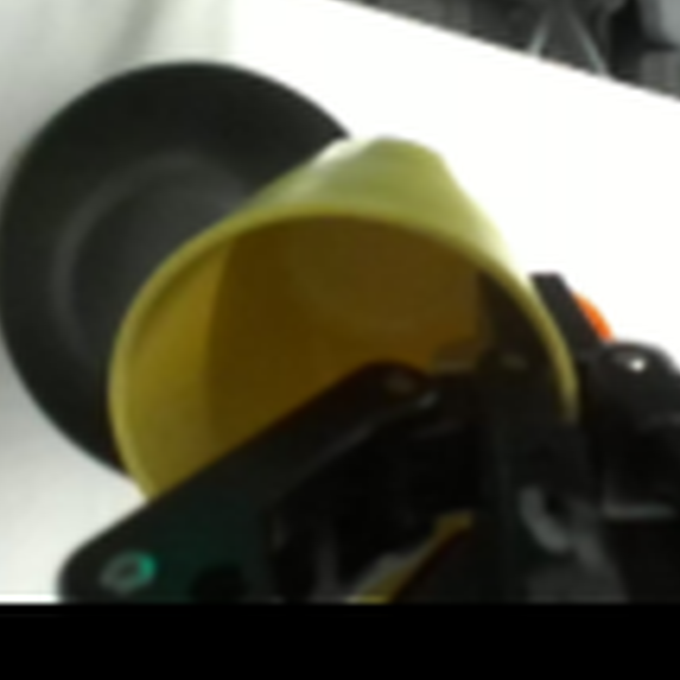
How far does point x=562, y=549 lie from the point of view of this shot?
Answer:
7.9 cm.
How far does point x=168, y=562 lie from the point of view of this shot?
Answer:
8.9 cm.
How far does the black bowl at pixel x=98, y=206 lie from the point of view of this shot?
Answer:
34.2 cm.
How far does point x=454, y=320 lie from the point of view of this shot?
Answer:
19.3 cm.
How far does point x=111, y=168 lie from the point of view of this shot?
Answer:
33.6 cm.
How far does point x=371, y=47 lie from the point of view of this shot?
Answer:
42.7 cm.
